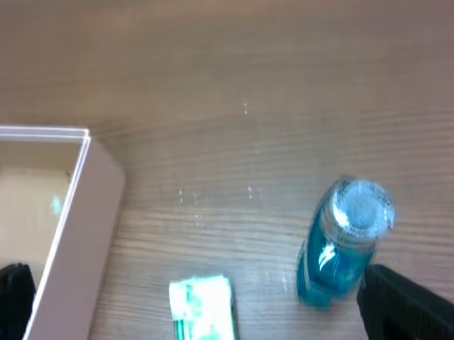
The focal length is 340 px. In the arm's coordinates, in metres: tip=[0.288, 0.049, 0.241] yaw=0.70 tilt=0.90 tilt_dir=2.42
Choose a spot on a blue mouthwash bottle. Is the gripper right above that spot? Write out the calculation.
Blue mouthwash bottle: at (355, 212)
Spot straight below the gripper: (240, 314)
Error right in the picture ≈ 0.068 m
Error up in the picture ≈ 0.041 m
Picture right, in the arm's axes = (cos(yaw), sin(yaw)) = (cos(0.70), sin(0.70)) = (0.765, 0.644)
Picture up, in the arm's axes = (-sin(yaw), cos(yaw)) = (-0.644, 0.765)
Move = error right · picture right + error up · picture up = 0.068 · (0.765, 0.644) + 0.041 · (-0.644, 0.765) = (0.026, 0.075) m
New position = tip + move = (0.288, 0.049) + (0.026, 0.075) = (0.314, 0.124) m
Length of the move = √(0.026² + 0.075²) = 0.079 m
Lined up (within 0.02 m)? 0.079 ≥ 0.02, so no
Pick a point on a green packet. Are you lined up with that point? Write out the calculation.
Green packet: at (200, 295)
Spot straight below the gripper: (240, 314)
Error right in the picture ≈ -0.034 m
Error up in the picture ≈ 0.014 m
Picture right, in the arm's axes = (cos(yaw), sin(yaw)) = (cos(0.70), sin(0.70)) = (0.765, 0.644)
Picture up, in the arm's axes = (-sin(yaw), cos(yaw)) = (-0.644, 0.765)
Move = error right · picture right + error up · picture up = -0.034 · (0.765, 0.644) + 0.014 · (-0.644, 0.765) = (-0.035, -0.011) m
New position = tip + move = (0.288, 0.049) + (-0.035, -0.011) = (0.253, 0.038) m
Length of the move = √((-0.035)² + (-0.011)²) = 0.037 m
Lined up (within 0.02 m)? 0.037 ≥ 0.02, so no
